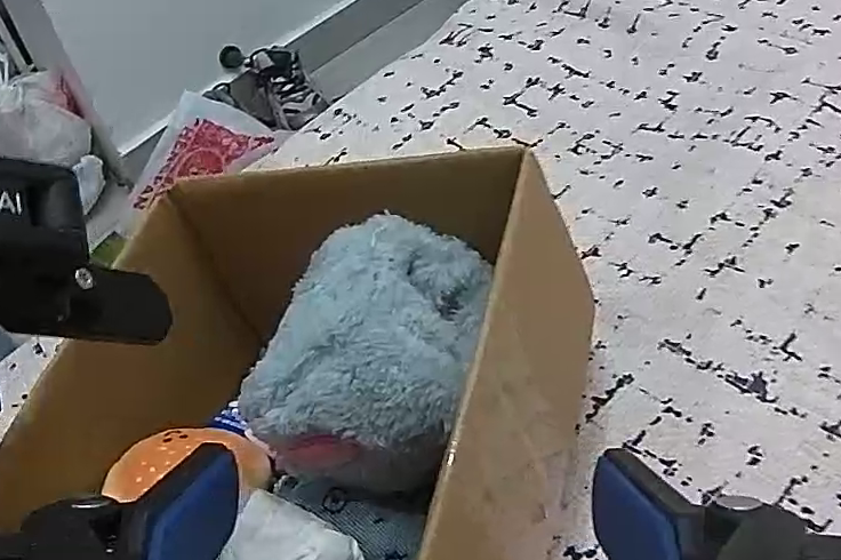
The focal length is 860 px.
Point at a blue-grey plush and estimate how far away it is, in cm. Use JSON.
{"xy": [352, 397], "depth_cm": 23.8}
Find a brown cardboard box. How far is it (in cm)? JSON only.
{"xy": [225, 247], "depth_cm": 34.6}
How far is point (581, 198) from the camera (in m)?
0.40
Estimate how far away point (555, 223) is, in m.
0.28
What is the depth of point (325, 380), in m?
0.24
